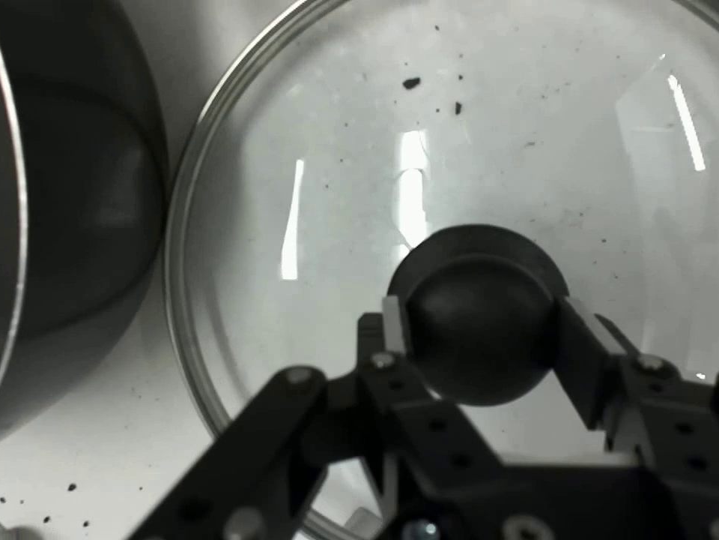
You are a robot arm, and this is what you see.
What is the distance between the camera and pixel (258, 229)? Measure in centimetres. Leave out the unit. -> 24.6
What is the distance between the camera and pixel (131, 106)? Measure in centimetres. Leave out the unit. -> 19.0
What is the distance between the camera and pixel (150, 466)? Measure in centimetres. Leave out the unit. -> 28.5
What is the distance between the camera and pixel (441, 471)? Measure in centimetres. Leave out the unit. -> 8.6
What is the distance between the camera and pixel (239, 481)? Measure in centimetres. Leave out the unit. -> 8.9
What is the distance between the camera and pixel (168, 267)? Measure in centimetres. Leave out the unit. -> 23.8
